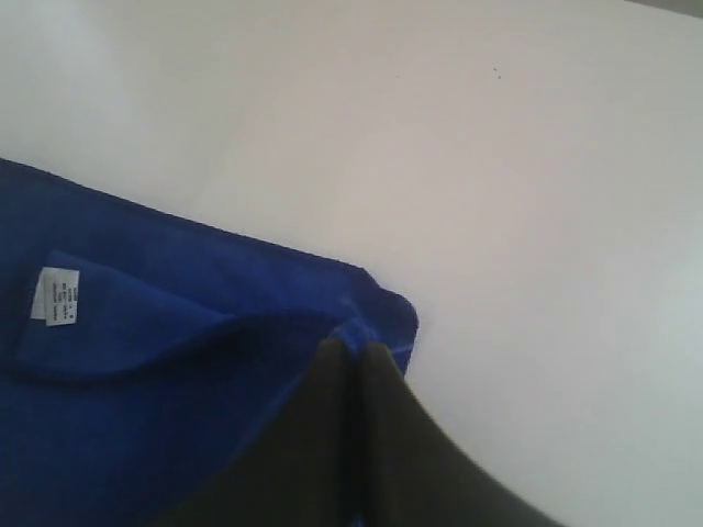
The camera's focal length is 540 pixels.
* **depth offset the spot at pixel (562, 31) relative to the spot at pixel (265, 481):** 28.9 cm
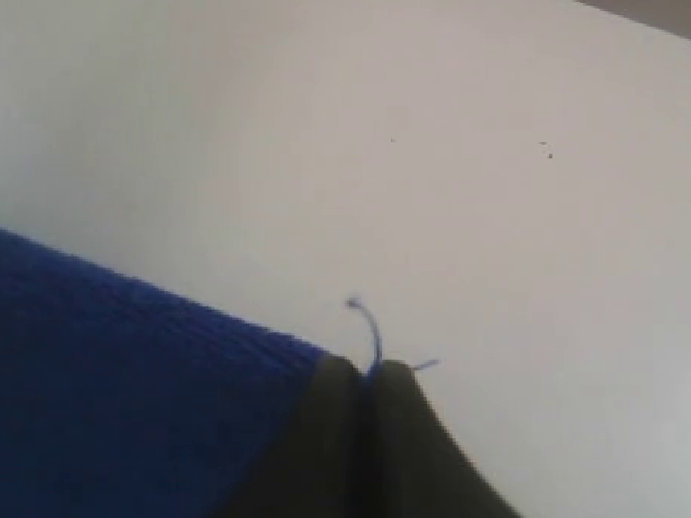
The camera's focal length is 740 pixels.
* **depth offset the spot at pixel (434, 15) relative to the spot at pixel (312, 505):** 24.9 cm
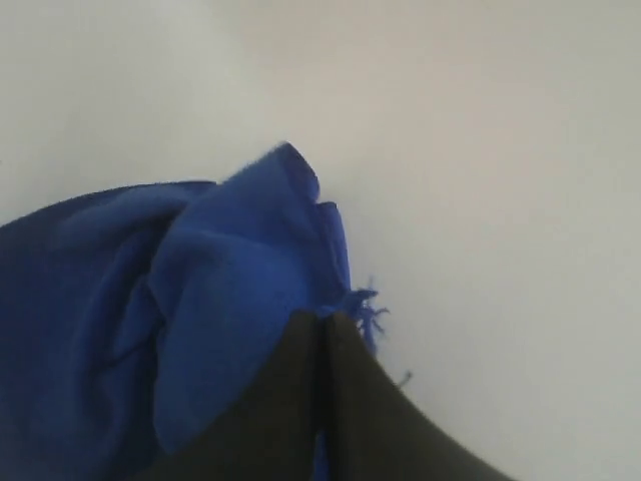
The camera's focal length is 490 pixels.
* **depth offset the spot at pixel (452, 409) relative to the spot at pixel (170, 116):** -10.6 cm
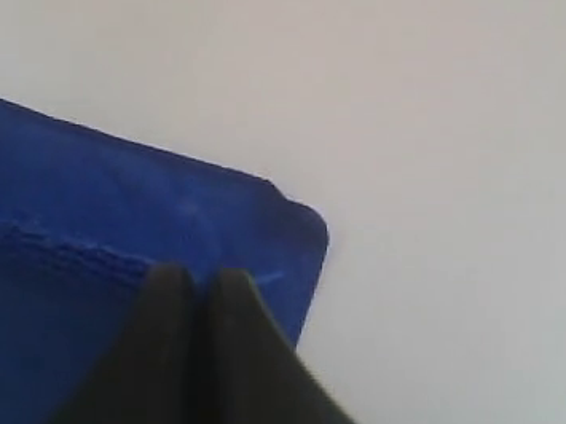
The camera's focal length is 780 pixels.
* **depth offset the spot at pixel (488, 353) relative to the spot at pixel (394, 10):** -7.9 cm
